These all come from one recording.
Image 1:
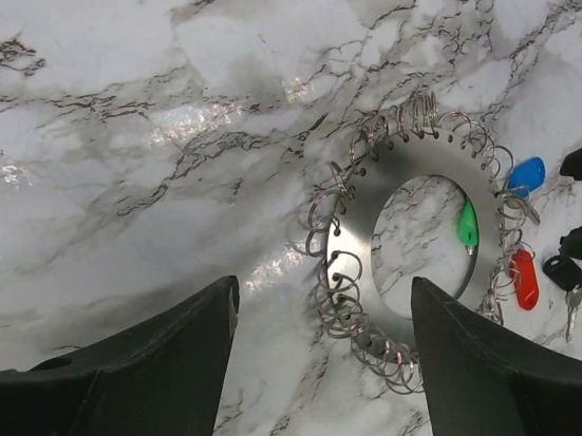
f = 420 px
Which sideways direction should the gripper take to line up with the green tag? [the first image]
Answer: Right.
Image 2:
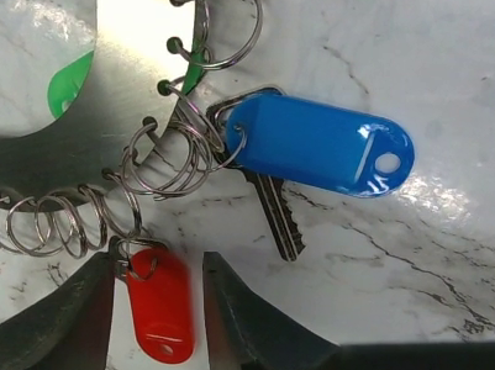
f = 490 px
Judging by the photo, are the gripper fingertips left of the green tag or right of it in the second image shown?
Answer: Right.
